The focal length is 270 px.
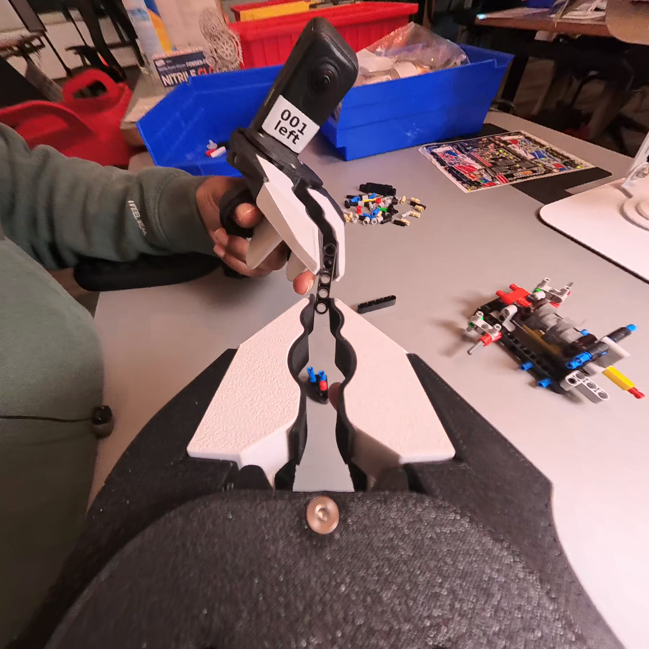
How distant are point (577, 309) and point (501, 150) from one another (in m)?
0.35

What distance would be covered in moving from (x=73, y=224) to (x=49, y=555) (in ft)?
0.96

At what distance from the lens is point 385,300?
0.27 m

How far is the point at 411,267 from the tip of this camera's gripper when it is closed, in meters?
0.18

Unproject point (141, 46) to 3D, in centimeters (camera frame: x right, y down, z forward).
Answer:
(-54.8, -83.4, 81.7)

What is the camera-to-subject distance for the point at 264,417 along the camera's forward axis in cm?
7.2

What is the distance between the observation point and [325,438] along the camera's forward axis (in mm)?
199

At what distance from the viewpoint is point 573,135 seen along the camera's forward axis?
150.0 centimetres

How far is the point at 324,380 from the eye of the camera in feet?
0.70

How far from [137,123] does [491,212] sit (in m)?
0.49

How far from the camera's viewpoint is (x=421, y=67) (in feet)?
1.48

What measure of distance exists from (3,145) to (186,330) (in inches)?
9.92

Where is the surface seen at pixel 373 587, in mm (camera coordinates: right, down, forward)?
(7, 40, 41)

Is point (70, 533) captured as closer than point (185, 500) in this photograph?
No

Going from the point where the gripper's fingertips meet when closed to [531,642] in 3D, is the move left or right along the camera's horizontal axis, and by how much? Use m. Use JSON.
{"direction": "right", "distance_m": 0.028}

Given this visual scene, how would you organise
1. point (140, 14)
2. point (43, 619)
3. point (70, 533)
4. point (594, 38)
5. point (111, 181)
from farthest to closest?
point (594, 38) > point (140, 14) > point (111, 181) > point (70, 533) > point (43, 619)

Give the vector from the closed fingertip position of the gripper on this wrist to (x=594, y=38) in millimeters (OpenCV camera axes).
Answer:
(1218, -1280, 1077)

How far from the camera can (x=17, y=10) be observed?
221.6cm

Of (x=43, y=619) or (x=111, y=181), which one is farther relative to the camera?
(x=111, y=181)

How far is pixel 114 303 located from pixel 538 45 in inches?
91.40

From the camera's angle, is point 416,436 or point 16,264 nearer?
point 416,436

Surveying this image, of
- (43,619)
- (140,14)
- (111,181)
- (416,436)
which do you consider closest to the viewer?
(43,619)

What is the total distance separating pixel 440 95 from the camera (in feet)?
1.43

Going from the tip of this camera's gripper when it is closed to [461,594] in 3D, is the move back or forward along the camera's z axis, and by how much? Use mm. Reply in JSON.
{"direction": "back", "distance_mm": 112}

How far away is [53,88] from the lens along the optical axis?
3.22 metres

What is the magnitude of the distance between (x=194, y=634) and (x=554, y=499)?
21.4 cm

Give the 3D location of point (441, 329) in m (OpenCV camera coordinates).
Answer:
(0.107, 0.005, 0.249)
